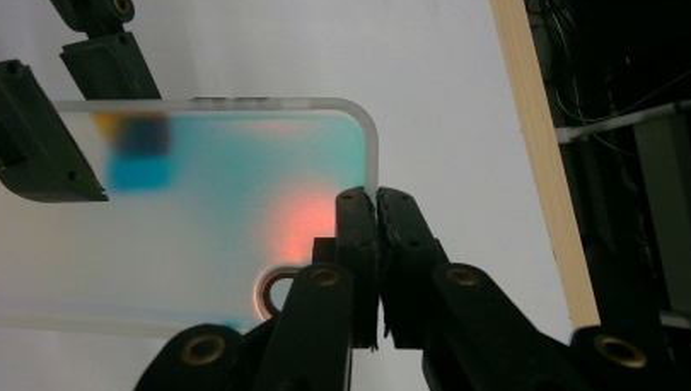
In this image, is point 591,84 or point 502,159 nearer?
point 502,159

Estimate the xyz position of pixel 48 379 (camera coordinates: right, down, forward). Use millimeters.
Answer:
(-143, 89, 176)

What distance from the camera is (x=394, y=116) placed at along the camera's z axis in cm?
30.3

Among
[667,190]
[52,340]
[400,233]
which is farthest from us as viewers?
[667,190]

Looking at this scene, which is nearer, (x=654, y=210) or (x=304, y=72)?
(x=304, y=72)

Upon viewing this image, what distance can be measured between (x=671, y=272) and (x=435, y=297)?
170.8 cm

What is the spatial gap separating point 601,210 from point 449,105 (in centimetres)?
165.4

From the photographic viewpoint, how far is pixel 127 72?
0.13m

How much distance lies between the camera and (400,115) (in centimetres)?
30.6

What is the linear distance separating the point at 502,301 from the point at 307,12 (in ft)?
0.87

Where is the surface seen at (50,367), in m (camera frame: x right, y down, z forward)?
(-0.143, 0.084, 0.176)

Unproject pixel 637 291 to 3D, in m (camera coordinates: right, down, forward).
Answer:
(0.675, 0.221, 0.861)

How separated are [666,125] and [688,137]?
0.07 m

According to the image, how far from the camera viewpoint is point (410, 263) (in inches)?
2.97

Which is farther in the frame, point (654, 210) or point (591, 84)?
point (591, 84)

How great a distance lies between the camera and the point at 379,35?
30.5cm

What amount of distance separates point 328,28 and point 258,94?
0.08m

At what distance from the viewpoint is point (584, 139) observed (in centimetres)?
152.8

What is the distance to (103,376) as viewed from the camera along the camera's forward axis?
18.6 cm

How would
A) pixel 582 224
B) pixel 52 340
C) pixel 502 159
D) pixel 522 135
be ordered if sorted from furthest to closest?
pixel 582 224, pixel 522 135, pixel 502 159, pixel 52 340

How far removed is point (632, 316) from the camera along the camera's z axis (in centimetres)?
83.3

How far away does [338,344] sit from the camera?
0.175ft

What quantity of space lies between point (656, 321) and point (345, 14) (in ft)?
3.46
